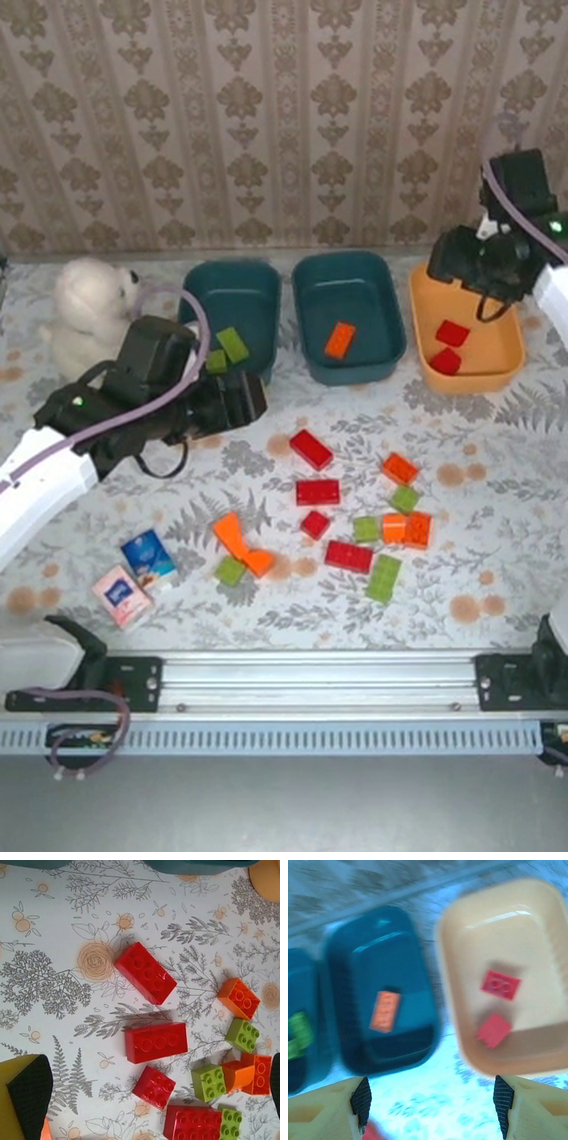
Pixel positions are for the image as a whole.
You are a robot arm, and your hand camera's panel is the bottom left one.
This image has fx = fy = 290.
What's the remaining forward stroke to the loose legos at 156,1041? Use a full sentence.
Along the tool axis, the loose legos at 156,1041 sits beyond the tool tip by 164 millimeters.
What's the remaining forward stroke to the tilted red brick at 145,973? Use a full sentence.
Along the tool axis, the tilted red brick at 145,973 sits beyond the tool tip by 197 millimeters.
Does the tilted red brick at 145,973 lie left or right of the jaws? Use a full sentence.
To reach the tilted red brick at 145,973, the hand has to go left.
